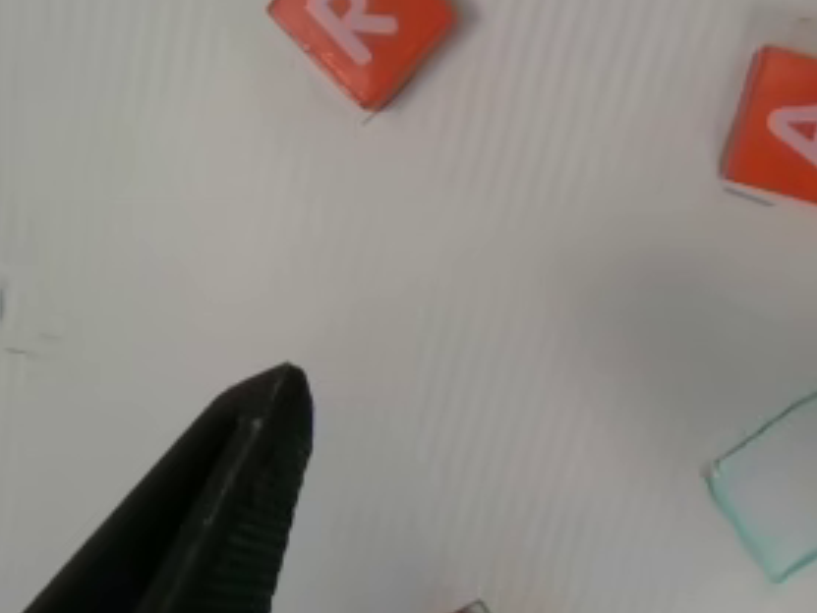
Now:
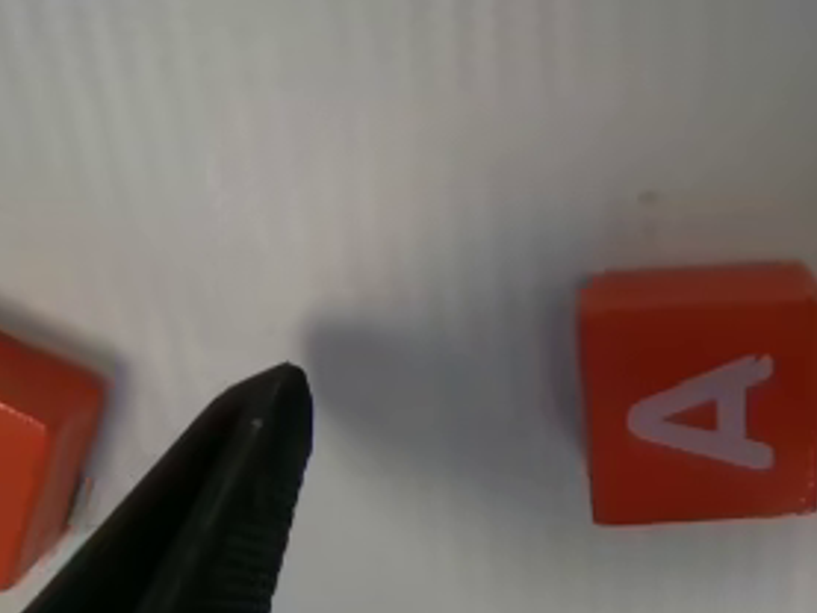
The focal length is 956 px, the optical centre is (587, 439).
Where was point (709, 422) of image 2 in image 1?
[810, 134]
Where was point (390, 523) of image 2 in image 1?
[584, 171]
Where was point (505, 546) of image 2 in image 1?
[645, 210]
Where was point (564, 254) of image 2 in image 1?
[749, 36]
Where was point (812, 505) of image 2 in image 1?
out of view
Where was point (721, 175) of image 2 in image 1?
out of view
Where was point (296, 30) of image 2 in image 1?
out of view
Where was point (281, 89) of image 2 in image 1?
out of view
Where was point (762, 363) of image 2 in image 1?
out of view
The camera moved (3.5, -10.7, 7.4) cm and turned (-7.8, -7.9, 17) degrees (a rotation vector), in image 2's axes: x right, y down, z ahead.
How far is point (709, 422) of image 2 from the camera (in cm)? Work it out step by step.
Same point in image 1: (810, 134)
Lens distortion: small
Without the rotation = (810, 134) rotated by (7.8, 7.9, -17) degrees = (840, -109)
Parallax in y = -109 − 422 = -531 px
Pixels from centre = -109 − 439 = -548 px
Depth = (focal length × move down − pixels from centre × move ahead) / parallax = (956 × (-10.7) − (-548) × 7.4) / (-531) = (-10229.2 − (-4055.2)) / (-531) = -6174 / (-531) = 11.6 cm
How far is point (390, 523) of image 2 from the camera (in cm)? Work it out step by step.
Same point in image 1: (584, 171)
Lens distortion: small
Without the rotation = (584, 171) rotated by (7.8, 7.9, -17) degrees = (615, 18)
Parallax in y = 18 − 523 = -505 px
Pixels from centre = 18 − 439 = -421 px
Depth = (focal length × move down − pixels from centre × move ahead) / parallax = (956 × (-10.7) − (-421) × 7.4) / (-505) = (-10229.2 − (-3115.4)) / (-505) = -7113.8 / (-505) = 14.1 cm
